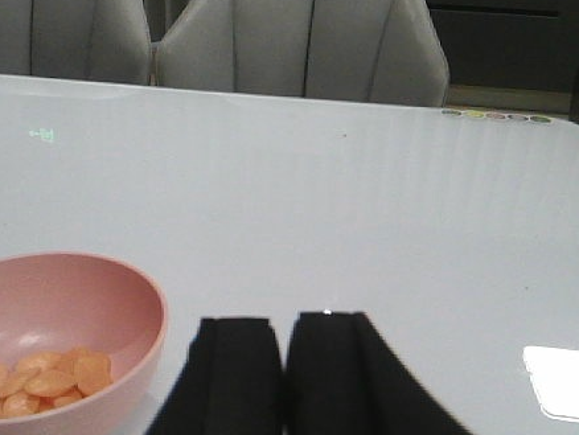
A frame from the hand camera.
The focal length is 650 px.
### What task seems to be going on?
Possibly moving food-like pieces with a gripper

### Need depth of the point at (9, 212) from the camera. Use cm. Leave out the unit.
54.2

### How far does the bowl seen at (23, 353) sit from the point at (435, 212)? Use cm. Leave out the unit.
36.9

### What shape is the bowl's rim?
Round

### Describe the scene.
A pink bowl holding orange slice-like pieces sits on a pale, glossy tabletop, with a white flat item at the right edge. Two dark gripper fingers reach in from the bottom. Grey padded seating is visible behind the table.

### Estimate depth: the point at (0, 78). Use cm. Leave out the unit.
86.7

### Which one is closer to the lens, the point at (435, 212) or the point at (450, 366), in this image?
point at (450, 366)

